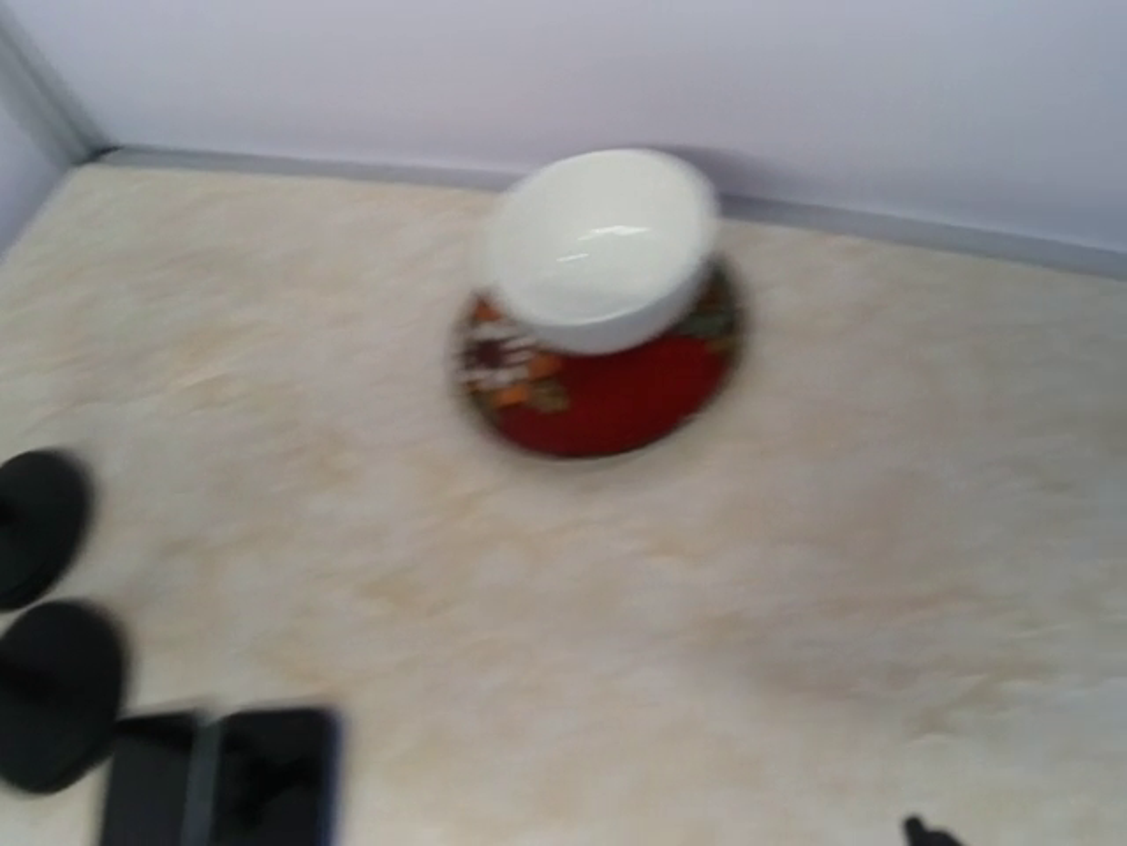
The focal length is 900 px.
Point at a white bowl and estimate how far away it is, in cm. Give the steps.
Position in the image: (596, 254)
Edges: (483, 252), (712, 252)
Apparent span = 712 - 483 = 229 px
Actual span ≈ 11.8 cm
Depth = focal length * actual span / apparent span = 900 * 11.8 / 229 = 46.4 cm
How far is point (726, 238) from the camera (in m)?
0.52
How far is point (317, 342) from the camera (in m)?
0.56
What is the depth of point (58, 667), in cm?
45.4
